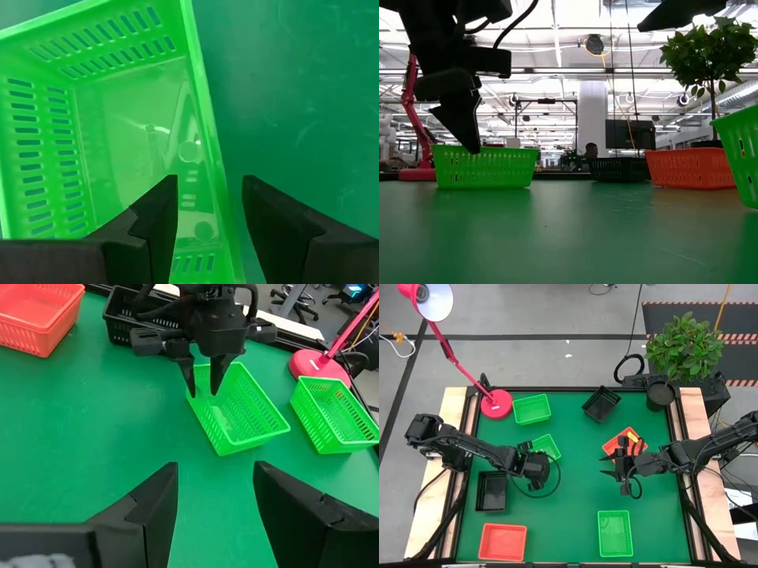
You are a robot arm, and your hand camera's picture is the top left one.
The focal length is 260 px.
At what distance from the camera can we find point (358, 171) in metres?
0.149

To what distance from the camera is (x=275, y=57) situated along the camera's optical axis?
160 mm

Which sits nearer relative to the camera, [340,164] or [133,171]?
[340,164]

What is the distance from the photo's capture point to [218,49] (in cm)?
16.8

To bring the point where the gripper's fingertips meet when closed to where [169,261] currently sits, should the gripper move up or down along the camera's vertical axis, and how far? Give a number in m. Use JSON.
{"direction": "down", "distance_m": 0.021}

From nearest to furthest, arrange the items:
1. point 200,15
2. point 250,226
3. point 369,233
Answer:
point 250,226
point 369,233
point 200,15

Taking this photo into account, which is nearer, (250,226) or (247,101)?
(250,226)

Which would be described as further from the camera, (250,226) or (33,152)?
(33,152)

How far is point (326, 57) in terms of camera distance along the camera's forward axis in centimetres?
15.4

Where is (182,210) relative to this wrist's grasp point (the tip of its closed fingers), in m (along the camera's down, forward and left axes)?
(0.025, 0.059, 0.014)

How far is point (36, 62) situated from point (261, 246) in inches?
6.18

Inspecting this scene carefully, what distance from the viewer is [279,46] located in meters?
0.160

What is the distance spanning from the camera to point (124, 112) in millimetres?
179

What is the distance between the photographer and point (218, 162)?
10.5cm

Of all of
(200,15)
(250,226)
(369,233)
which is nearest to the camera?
(250,226)

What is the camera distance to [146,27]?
144 millimetres

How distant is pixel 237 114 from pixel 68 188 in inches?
4.74

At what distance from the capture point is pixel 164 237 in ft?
0.252

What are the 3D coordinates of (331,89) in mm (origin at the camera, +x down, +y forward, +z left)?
(-31, 153, -85)

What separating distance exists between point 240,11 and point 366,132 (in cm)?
10.7

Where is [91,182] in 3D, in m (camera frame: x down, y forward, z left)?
(0.029, 0.182, 0.070)

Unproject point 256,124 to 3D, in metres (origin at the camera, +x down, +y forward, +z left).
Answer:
(-0.011, 0.162, -0.042)

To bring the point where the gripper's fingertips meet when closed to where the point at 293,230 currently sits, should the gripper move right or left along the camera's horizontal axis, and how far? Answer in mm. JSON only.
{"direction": "right", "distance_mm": 17}

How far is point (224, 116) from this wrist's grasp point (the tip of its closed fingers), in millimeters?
69

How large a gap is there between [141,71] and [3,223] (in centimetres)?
11.9

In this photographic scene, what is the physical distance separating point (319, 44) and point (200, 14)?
7.7 centimetres

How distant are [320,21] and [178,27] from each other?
87 millimetres
